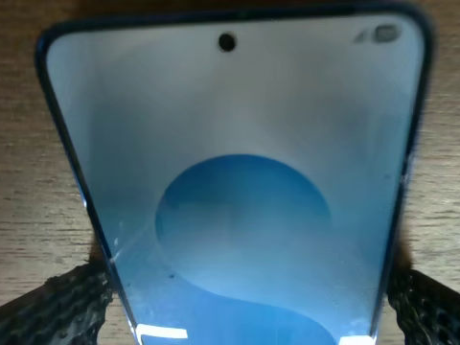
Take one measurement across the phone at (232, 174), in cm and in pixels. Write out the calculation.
Real span ≈ 8.0 cm
Opposite edges: (75, 174), (408, 174)
Span in pixels = 408 - 75 = 333 px
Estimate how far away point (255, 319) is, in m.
0.09
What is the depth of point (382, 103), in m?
0.07
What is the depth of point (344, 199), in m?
0.07
